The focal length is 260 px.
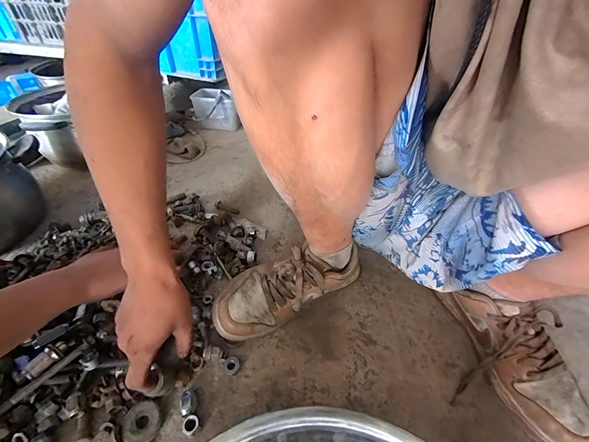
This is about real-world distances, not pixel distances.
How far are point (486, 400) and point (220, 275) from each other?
43.6 centimetres

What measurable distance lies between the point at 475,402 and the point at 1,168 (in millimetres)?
867

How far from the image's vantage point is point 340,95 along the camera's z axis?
0.518ft

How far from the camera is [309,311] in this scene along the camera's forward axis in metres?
0.447

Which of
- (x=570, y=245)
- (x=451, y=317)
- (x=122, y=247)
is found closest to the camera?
(x=570, y=245)

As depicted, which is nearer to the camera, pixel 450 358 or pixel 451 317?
pixel 450 358

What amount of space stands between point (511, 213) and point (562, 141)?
0.298 feet

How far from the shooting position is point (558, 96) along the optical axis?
14.2 cm

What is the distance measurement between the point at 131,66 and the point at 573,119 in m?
0.298

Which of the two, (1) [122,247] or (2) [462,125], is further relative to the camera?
(1) [122,247]

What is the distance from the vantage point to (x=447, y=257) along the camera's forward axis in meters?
0.338

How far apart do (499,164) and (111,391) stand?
489 mm

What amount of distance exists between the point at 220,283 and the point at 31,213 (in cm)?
43.0

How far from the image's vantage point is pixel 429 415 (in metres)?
0.343

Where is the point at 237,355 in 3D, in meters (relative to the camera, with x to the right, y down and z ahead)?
(-0.084, 0.197, 0.389)

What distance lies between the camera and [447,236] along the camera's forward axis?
0.329m

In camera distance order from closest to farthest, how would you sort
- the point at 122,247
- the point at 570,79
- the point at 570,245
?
the point at 570,79 < the point at 570,245 < the point at 122,247

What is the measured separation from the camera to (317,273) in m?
0.362

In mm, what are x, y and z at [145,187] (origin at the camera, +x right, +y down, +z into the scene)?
(-147, -33, 261)

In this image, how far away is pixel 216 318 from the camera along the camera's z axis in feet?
1.222

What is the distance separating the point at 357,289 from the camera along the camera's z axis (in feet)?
1.574

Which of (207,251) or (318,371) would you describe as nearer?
(318,371)

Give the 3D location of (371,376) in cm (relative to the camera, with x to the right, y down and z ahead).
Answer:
(11.1, 22.3, 37.9)
